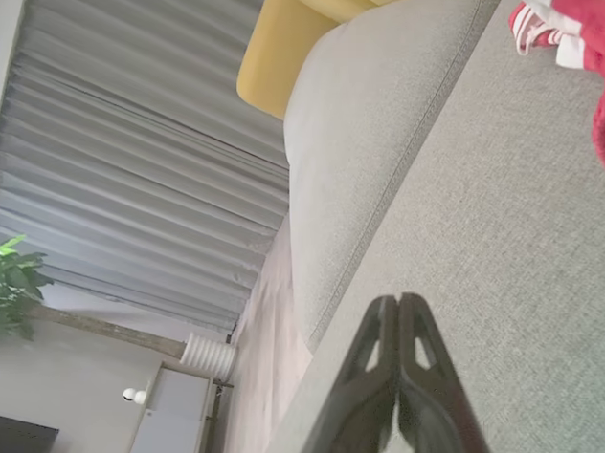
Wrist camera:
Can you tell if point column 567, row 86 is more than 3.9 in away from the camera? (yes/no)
yes

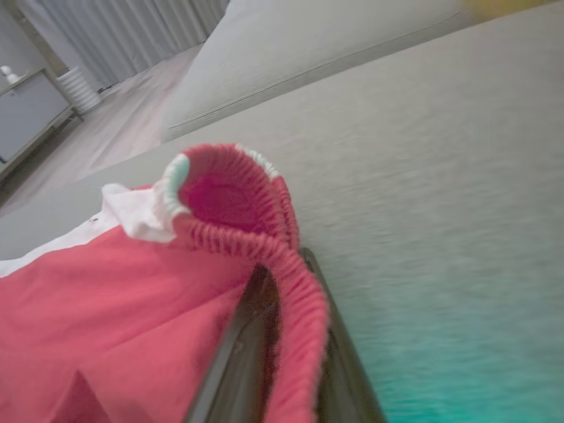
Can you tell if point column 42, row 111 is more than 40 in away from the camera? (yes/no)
yes

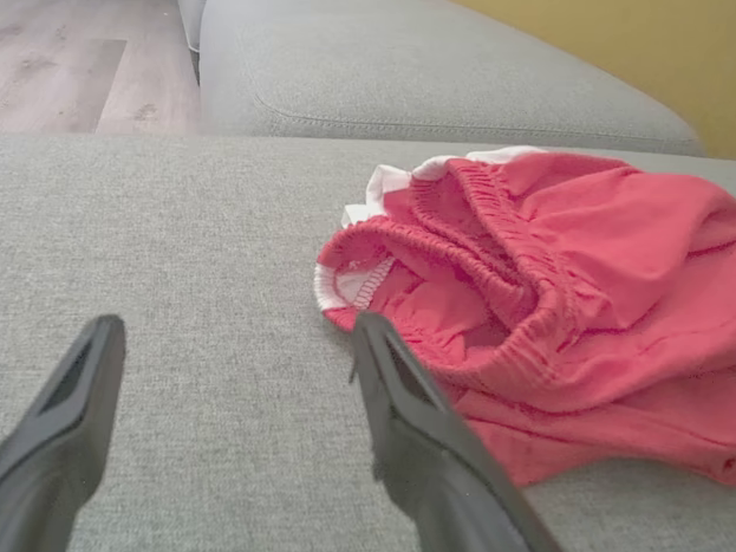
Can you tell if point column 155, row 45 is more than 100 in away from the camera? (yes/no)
no

